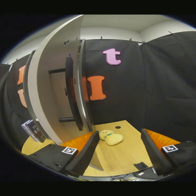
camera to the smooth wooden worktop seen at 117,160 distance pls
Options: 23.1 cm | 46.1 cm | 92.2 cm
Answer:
46.1 cm
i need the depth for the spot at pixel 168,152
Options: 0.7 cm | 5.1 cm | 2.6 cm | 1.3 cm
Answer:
5.1 cm
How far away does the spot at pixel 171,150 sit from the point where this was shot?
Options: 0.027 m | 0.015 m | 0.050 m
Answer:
0.050 m
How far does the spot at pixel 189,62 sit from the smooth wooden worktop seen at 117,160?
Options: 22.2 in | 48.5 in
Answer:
48.5 in
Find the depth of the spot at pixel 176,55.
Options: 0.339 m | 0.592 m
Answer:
0.592 m
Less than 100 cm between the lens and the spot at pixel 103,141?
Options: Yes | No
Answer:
Yes
